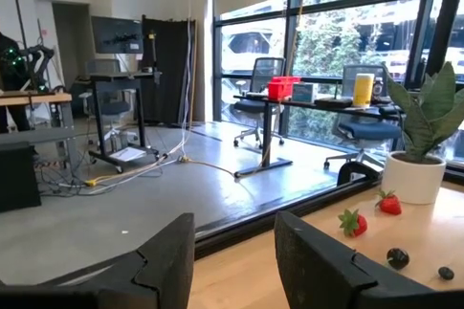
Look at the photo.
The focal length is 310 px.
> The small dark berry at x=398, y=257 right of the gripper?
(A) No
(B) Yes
B
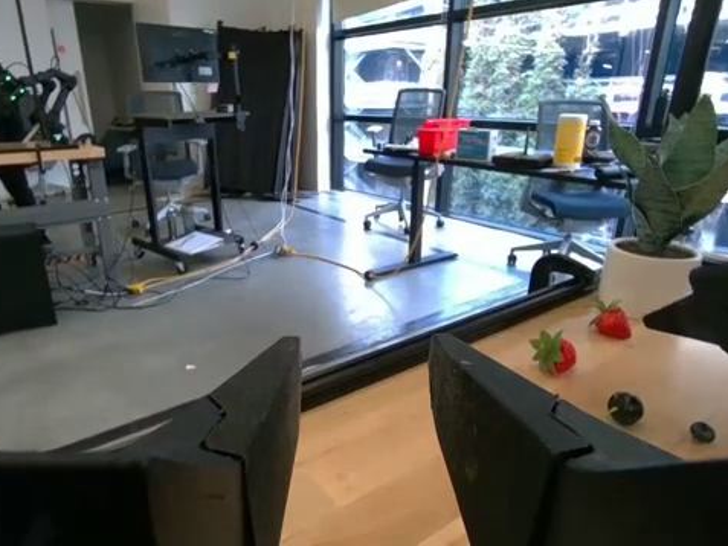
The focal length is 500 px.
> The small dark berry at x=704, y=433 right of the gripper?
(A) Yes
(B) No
A
